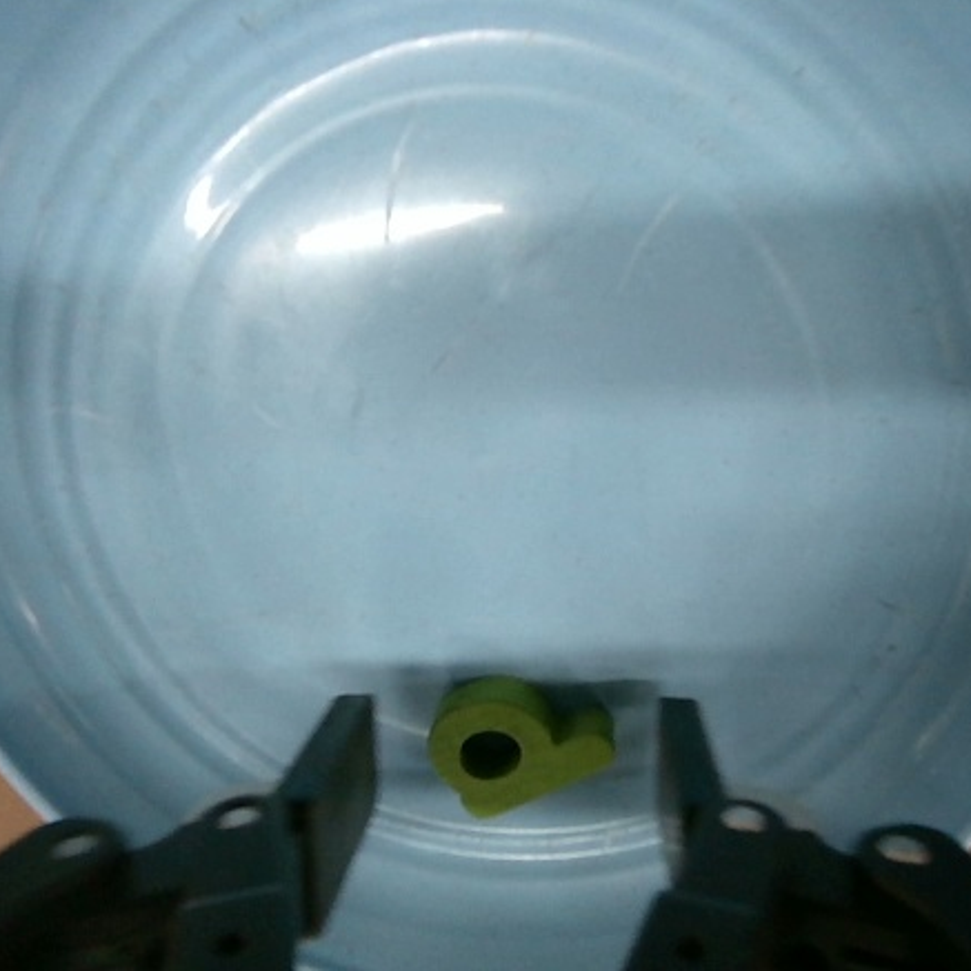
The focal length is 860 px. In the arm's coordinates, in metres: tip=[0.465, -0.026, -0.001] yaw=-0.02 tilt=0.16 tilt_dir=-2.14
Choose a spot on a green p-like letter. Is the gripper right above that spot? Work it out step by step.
Green p-like letter: pixel (518, 745)
Spot straight below the gripper: (513, 772)
Error right in the image: about 0.002 m
Error up in the image: about 0.007 m
Image right, in the arm's axes = (cos(yaw), sin(yaw)) = (cos(-0.02), sin(-0.02)) = (1.000, -0.020)
Image up, in the arm's axes = (-sin(yaw), cos(yaw)) = (0.020, 1.000)
Move = error right * image right + error up * image up = 0.002 * (1.000, -0.020) + 0.007 * (0.020, 1.000) = (0.002, 0.007) m
New position = tip + move = (0.465, -0.026) + (0.002, 0.007) = (0.467, -0.019) m
Distance to move = sqrt(0.002^2 + 0.007^2) = 0.007 m
Lined up (within 0.02 m)? 0.007 < 0.02, so yes
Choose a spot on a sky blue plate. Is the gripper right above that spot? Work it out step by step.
Sky blue plate: pixel (518, 236)
Spot straight below the gripper: (513, 772)
Error right in the image: about 0.005 m
Error up in the image: about 0.099 m
Image right, in the arm's axes = (cos(yaw), sin(yaw)) = (cos(-0.02), sin(-0.02)) = (1.000, -0.020)
Image up, in the arm's axes = (-sin(yaw), cos(yaw)) = (0.020, 1.000)
Move = error right * image right + error up * image up = 0.005 * (1.000, -0.020) + 0.099 * (0.020, 1.000) = (0.007, 0.099) m
New position = tip + move = (0.465, -0.026) + (0.007, 0.099) = (0.472, 0.073) m
Distance to move = sqrt(0.007^2 + 0.099^2) = 0.099 m
Lined up (within 0.02 m)? 0.099 >= 0.02, so no
